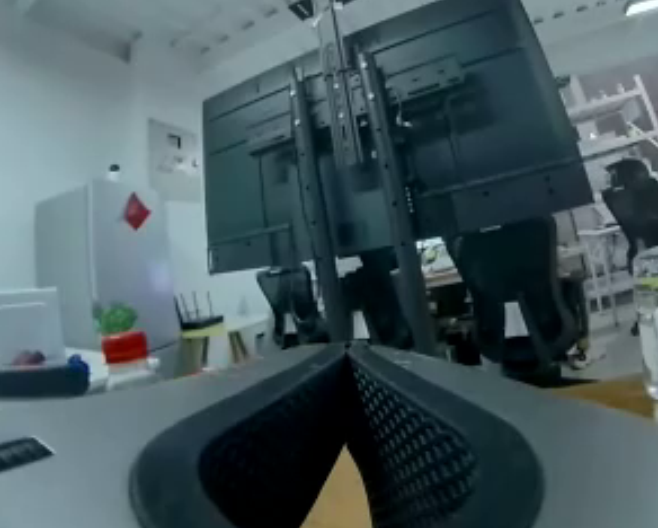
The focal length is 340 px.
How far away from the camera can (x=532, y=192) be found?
29.80 inches

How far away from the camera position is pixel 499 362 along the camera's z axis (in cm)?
166.5

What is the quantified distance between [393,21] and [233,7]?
2.097 m

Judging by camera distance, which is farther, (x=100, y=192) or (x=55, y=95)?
(x=55, y=95)

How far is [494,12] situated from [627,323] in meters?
2.699

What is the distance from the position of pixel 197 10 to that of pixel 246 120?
6.376 ft

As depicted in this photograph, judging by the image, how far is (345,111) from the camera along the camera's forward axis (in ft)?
2.928

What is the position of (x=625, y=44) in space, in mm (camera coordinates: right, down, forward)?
(3769, -2529, 2828)

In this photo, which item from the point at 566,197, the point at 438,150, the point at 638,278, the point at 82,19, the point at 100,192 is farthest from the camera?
the point at 82,19

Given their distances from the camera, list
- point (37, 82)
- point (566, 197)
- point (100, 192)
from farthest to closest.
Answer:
point (37, 82) > point (100, 192) > point (566, 197)

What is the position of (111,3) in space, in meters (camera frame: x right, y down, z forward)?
(-1.726, -1.859, 1.887)

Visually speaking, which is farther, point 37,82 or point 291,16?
point 291,16

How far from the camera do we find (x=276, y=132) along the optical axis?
1015 millimetres

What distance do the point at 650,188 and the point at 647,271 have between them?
2192mm

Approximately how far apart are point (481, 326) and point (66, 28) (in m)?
3.507

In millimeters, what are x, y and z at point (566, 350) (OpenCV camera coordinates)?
(1109, 465, 1466)

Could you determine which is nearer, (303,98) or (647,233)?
(303,98)

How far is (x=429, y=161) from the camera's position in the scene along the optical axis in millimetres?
883

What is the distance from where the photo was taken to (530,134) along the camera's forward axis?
766 millimetres

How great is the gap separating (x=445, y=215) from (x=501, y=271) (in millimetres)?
880

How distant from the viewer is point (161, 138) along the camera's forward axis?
244.9 cm

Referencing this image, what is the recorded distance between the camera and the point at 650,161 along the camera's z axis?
2.836 m

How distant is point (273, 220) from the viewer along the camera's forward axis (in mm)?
1143
